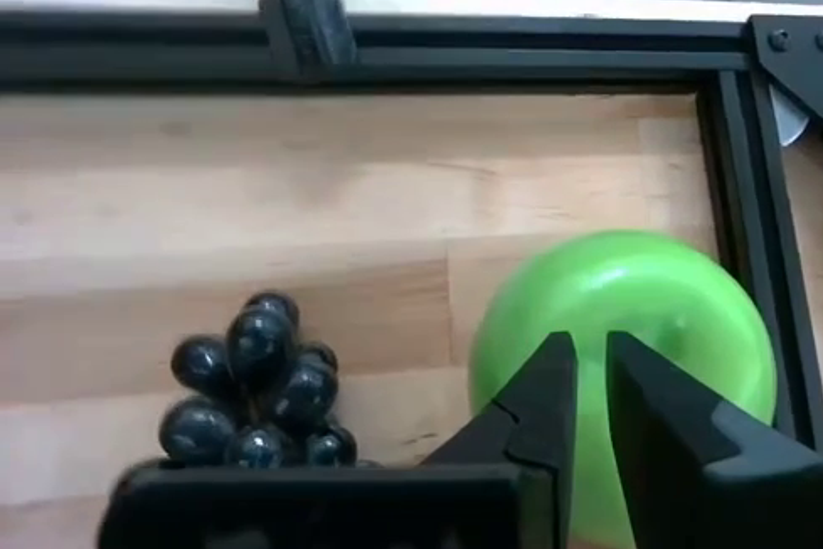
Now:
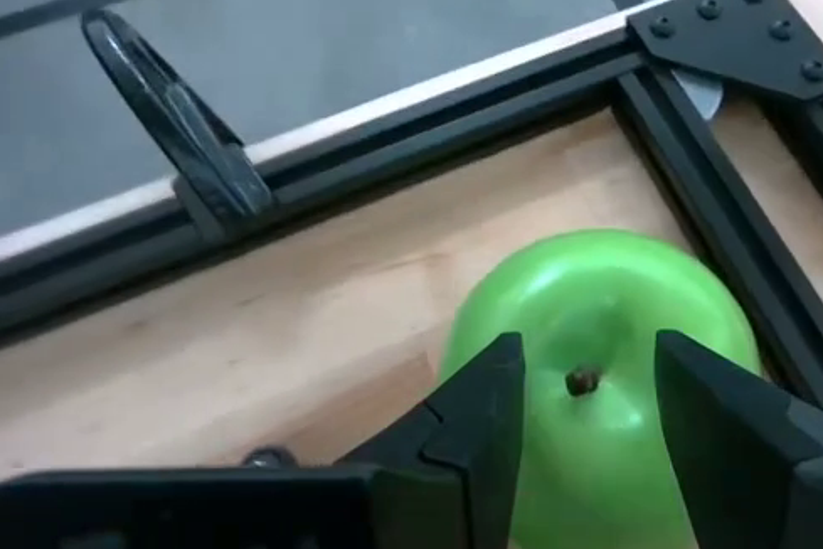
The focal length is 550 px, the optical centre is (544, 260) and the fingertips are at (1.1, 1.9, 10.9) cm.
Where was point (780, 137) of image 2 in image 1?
out of view
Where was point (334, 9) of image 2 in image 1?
out of view
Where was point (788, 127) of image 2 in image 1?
out of view
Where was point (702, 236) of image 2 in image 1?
[734, 247]
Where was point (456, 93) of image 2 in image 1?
[563, 22]
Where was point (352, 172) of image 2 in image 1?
[440, 62]
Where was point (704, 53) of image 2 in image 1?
[806, 81]
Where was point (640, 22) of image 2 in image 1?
[760, 26]
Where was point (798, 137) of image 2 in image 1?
out of view
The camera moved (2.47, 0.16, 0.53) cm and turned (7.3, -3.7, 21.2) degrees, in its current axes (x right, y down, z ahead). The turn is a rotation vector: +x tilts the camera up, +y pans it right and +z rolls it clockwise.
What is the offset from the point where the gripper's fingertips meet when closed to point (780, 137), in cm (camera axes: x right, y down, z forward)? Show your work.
In image 1: out of view, so can't triangulate
Depth by eye ≈ 20.0 cm
Right of the camera = (x - centre x) · depth / focal length = (780 - 544) · 20.0 / 550 = 8.6 cm
Down from the camera = (y - centre y) · depth / focal length = (137 - 260) · 20.0 / 550 = -4.5 cm
Offset = (right, down, depth) - fingertips = (8.6, -4.5, 20.0) - (1.1, 1.9, 10.9) = (7.5, -6.4, 9.1) cm
Between the fingers? no
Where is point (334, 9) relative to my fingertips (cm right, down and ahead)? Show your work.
In image 1: out of view, so can't triangulate
Depth by eye ≈ 21.0 cm
Right of the camera = (x - centre x) · depth / focal length = (334 - 544) · 21.0 / 550 = -8.0 cm
Down from the camera = (y - centre y) · depth / focal length = (9 - 260) · 21.0 / 550 = -9.6 cm
Offset = (right, down, depth) - fingertips = (-8.0, -9.6, 21.0) - (1.1, 1.9, 10.9) = (-9.1, -11.5, 10.1) cm
Between the fingers? no
